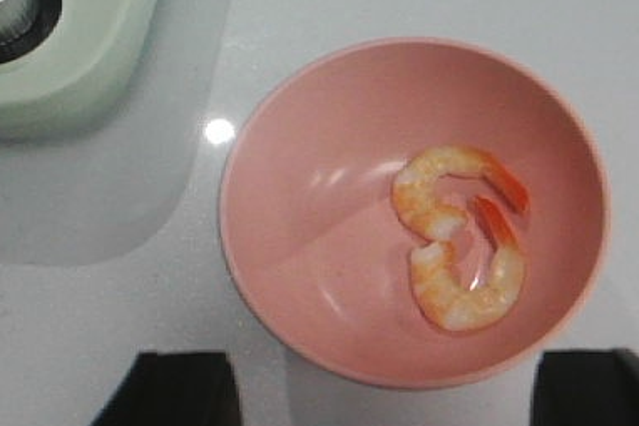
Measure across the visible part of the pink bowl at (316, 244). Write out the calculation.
Actual size ≈ 13.3 cm
Opposite edges: (221, 213), (608, 213)
Size in pixels = 608 - 221 = 387 px
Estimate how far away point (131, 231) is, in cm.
34.8
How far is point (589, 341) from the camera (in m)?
0.320
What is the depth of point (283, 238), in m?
0.315
